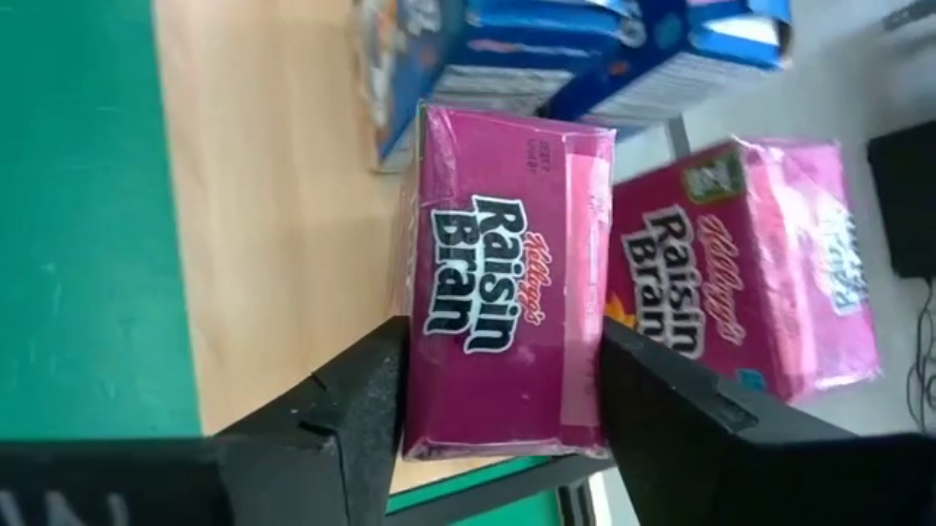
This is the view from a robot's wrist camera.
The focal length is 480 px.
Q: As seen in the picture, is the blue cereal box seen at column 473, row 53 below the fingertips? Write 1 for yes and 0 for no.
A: 0
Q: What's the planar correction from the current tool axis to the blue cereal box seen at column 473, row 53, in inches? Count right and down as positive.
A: -0.4, -2.4
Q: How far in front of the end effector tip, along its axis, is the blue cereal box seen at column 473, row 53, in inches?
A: 1.0
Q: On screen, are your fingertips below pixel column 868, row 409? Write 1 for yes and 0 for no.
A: 0
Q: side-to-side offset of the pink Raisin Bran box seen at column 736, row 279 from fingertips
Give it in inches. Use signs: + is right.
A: 2.4
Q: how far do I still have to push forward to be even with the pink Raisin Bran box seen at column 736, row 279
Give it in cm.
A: 2.1
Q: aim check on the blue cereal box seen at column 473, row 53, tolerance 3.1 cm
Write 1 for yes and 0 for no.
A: 0
